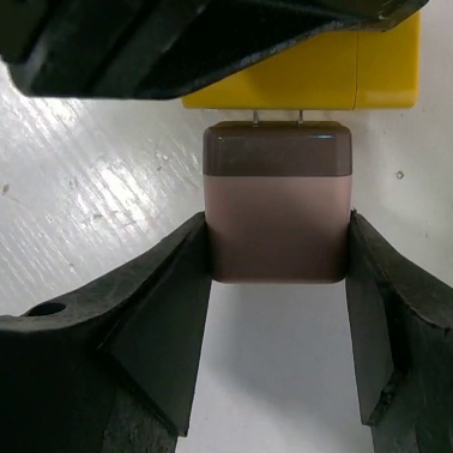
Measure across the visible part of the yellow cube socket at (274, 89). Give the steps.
Physical size ≈ 5.6 cm
Opposite edges: (191, 107), (417, 59)
Apparent size = √((417 - 191)² + (107 - 59)²) = 231 px
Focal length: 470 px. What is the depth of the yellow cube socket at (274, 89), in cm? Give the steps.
Distance = focal length · physical size / apparent size = 470 · 5.6 / 231 = 11.4 cm
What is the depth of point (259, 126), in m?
0.129
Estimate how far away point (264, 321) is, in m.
0.172
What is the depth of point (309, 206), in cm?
12.8
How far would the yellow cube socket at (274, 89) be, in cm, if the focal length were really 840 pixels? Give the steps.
Distance = focal length · physical size / apparent size = 840 · 5.6 / 231 = 20.4 cm
